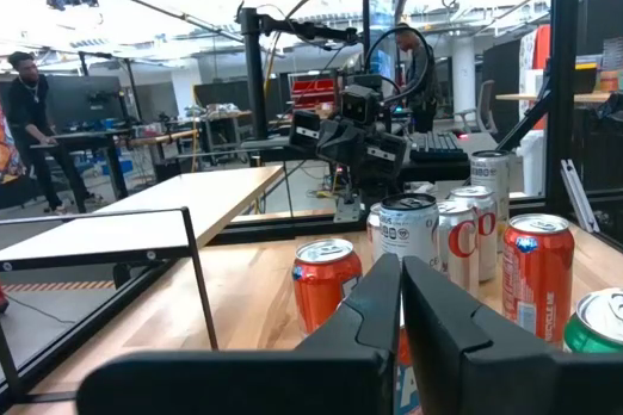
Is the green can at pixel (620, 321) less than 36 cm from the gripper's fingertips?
yep
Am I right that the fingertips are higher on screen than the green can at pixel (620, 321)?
yep
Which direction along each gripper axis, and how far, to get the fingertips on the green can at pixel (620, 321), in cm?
13.1 cm right, 7.9 cm down and 8.2 cm forward
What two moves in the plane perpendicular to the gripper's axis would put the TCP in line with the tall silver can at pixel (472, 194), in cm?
12.5 cm right and 10.3 cm down
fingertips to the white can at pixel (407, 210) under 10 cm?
nope
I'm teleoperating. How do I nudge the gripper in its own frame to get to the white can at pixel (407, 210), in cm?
2.7 cm right, 6.8 cm down and 22.5 cm forward
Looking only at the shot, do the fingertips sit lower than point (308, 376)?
nope
